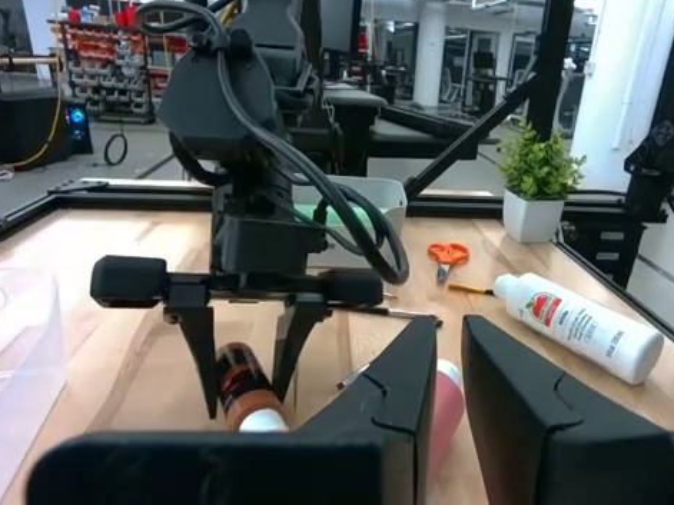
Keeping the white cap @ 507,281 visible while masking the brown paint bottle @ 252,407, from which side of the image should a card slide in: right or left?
Left.
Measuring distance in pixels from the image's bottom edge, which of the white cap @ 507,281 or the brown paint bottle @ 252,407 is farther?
The white cap.
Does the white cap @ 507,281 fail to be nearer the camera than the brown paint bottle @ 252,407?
Yes.
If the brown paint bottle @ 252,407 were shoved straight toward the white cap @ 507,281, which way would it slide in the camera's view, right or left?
Right.
